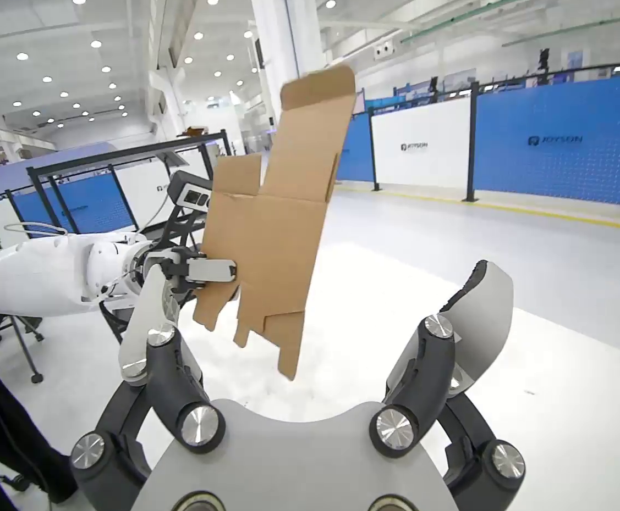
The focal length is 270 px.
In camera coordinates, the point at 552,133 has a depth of 2.01 m.
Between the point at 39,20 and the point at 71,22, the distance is 0.40 m.
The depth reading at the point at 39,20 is 2.93 m.
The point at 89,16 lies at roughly 3.30 m from the camera.
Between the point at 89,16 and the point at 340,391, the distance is 5.59 m.
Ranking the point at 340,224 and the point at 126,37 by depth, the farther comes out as the point at 126,37.
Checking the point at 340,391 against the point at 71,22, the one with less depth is the point at 340,391.
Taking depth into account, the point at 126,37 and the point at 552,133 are 5.97 m apart.
